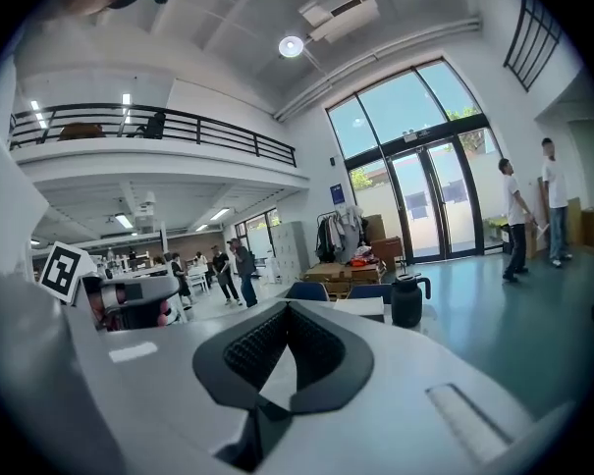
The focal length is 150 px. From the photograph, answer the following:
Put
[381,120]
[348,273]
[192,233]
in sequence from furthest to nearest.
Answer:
[192,233] > [381,120] > [348,273]

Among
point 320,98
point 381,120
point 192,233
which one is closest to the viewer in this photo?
point 381,120

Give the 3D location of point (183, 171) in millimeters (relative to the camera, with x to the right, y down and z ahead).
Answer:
(-1489, -862, 1537)

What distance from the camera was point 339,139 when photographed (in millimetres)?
3169

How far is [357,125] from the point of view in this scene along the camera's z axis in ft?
9.243

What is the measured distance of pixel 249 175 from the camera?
2343 millimetres

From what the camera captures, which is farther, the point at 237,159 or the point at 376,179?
the point at 376,179

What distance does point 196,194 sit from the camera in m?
2.827

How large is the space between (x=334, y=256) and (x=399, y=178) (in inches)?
85.30

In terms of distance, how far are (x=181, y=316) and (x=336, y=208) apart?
339.1 cm

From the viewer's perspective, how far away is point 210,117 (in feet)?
6.833

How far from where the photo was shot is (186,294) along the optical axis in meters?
3.621

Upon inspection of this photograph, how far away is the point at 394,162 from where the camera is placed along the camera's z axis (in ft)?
8.470

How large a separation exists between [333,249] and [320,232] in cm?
47.0

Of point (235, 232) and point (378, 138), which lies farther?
point (235, 232)

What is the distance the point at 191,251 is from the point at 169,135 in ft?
14.014

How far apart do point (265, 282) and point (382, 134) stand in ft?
16.703

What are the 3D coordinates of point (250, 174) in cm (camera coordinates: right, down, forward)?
(-79.1, -109.0, 235.5)

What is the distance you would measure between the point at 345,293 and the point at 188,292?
14.189ft

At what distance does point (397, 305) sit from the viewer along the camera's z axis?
50.3 cm

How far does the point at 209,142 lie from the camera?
199.9cm

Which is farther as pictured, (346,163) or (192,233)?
(192,233)

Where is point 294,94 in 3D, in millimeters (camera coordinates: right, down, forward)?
(-41, -4044, 3187)
